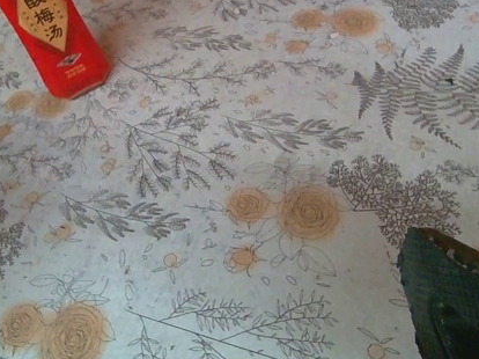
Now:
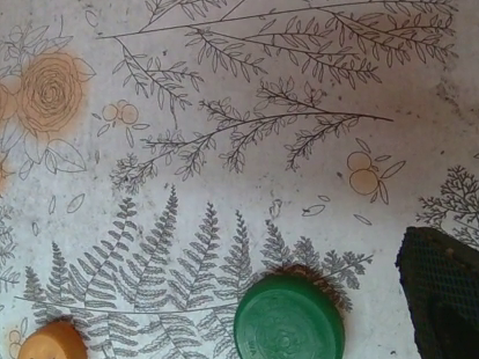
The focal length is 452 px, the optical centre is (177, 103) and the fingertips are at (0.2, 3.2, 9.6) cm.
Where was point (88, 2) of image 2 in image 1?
[131, 278]
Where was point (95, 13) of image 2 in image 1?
[133, 289]
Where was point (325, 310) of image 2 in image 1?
out of view
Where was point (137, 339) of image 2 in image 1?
out of view
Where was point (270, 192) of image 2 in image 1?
out of view
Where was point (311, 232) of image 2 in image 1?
out of view
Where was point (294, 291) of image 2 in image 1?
out of view
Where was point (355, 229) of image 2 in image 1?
out of view
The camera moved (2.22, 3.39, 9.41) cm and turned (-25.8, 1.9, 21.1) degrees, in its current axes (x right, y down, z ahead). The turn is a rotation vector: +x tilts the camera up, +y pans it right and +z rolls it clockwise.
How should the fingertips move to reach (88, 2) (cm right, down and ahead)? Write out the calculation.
Match in image 1: (131, 278)
Lens distortion: small
Corrected for the turn = (131, 278) rotated by (25.8, -1.9, -21.1) degrees = (145, 78)
Disparity in y = 78 - 2 = 76 px
Pixels from centre = 78 - 103 = -25 px
Depth = (focal length × move down - pixels from centre × move ahead) / disparity = (452 × 3.39 - (-25) × 9.41) / 76 = (1532.28 - (-235.25)) / 76 = 1767.53 / 76 = 23.3 cm
Right of the camera = (x - centre x) × depth / focal length = (88 - 177) × 23.3 / 452 = -4.6 cm
Down from the camera = (y - centre y) × depth / focal length = (2 - 103) × 23.3 / 452 = -5.2 cm
From the fingertips = (right, down, depth) - fingertips = (-4.6, -5.2, 23.3) - (0.2, 3.2, 9.6) = (-4.8, -8.4, 13.7) cm
Would closing now pinch that exact spot? no
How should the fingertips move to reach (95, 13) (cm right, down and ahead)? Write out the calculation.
Match in image 1: (133, 289)
Lens distortion: small
Corrected for the turn = (133, 289) rotated by (25.8, -1.9, -21.1) degrees = (151, 86)
Disparity in y = 86 - 13 = 73 px
Pixels from centre = 86 - 103 = -17 px
Depth = (focal length × move down - pixels from centre × move ahead) / disparity = (452 × 3.39 - (-17) × 9.41) / 73 = (1532.28 - (-159.97)) / 73 = 1692.25 / 73 = 23.2 cm
Right of the camera = (x - centre x) × depth / focal length = (95 - 177) × 23.2 / 452 = -4.2 cm
Down from the camera = (y - centre y) × depth / focal length = (13 - 103) × 23.2 / 452 = -4.6 cm
From the fingertips = (right, down, depth) - fingertips = (-4.2, -4.6, 23.2) - (0.2, 3.2, 9.6) = (-4.4, -7.8, 13.6) cm
Would closing now pinch that exact spot? no
